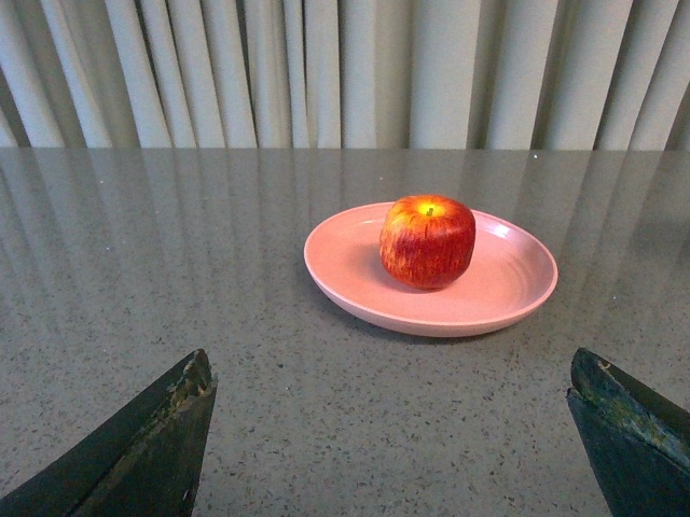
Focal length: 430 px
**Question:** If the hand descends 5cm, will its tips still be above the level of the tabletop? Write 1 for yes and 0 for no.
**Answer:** 1.

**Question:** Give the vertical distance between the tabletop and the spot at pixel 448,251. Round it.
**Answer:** 5cm.

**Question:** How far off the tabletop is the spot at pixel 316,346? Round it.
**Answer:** 0cm.

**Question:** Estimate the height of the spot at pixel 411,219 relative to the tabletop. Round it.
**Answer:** 7cm.

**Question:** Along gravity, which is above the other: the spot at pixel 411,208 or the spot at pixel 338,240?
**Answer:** The spot at pixel 411,208.

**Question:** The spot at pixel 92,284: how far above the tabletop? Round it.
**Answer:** 0cm.

